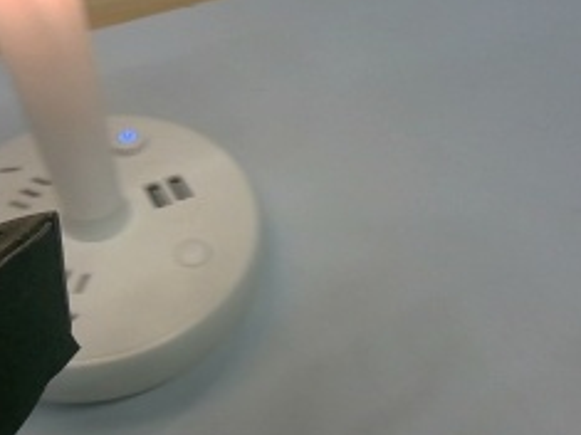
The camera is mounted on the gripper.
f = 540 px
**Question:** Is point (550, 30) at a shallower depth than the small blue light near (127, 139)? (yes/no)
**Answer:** No.

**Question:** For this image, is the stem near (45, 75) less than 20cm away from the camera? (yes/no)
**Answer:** Yes.

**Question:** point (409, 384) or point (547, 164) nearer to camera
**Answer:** Point (409, 384).

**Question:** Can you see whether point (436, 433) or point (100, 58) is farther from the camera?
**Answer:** Point (100, 58).

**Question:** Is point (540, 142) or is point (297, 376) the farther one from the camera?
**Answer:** Point (540, 142).

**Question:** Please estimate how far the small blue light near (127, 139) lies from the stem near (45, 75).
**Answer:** Around 7.9cm.

